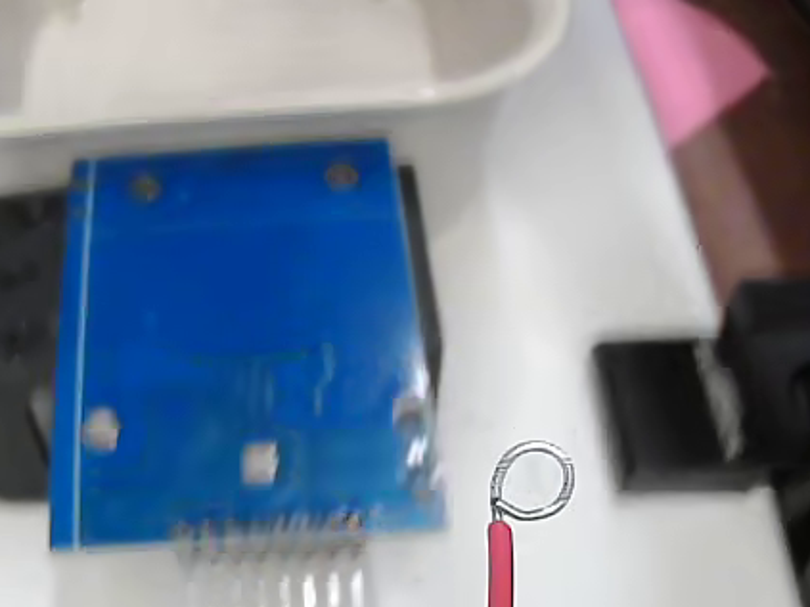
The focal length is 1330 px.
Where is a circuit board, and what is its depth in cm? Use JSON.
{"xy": [244, 374], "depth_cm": 30.1}
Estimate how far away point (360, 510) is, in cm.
28.1
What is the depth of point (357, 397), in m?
0.30
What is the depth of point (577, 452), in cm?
37.9
